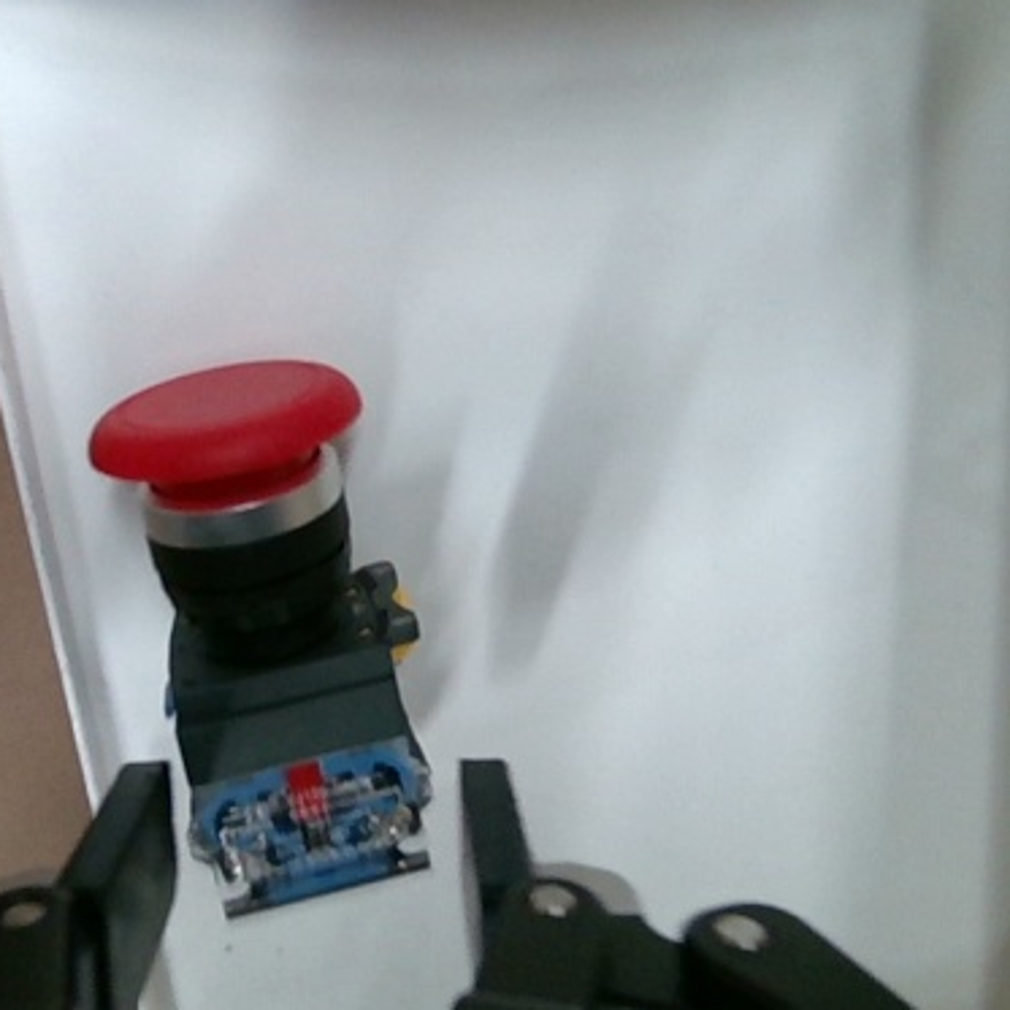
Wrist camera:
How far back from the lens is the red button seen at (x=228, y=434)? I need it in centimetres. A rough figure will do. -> 14
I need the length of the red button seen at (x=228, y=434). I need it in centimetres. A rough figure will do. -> 4
